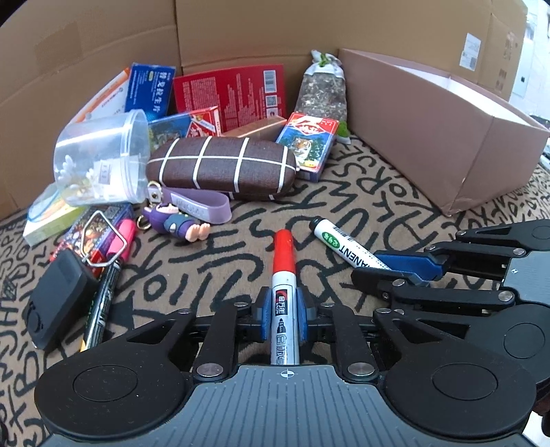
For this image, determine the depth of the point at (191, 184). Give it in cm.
I'd say 22.6 cm.
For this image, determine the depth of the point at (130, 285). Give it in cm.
I'd say 17.8 cm.
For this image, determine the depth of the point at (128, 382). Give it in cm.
I'd say 4.8 cm.
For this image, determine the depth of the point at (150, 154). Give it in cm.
I'd say 27.0 cm.
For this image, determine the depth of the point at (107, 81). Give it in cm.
I'd say 22.2 cm.
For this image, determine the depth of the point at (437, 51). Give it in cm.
I'd say 35.1 cm.
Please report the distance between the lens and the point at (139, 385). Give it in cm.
About 4.8 cm.
